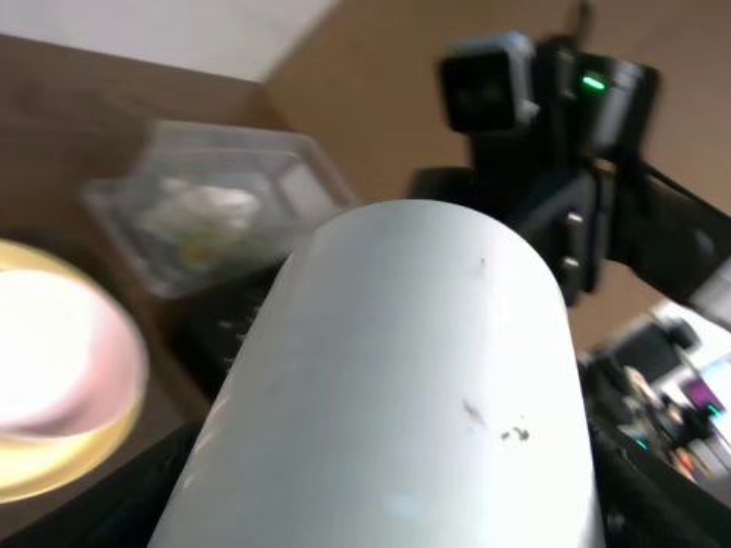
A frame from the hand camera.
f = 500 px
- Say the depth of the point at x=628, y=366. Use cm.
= 287.7
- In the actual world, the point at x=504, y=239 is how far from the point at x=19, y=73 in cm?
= 59.5
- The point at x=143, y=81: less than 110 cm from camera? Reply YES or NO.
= YES
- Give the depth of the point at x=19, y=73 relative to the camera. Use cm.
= 51.3
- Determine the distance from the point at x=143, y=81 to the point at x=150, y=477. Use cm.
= 72.7
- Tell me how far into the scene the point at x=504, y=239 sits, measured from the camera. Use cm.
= 9.9
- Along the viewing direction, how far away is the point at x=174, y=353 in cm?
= 44.6
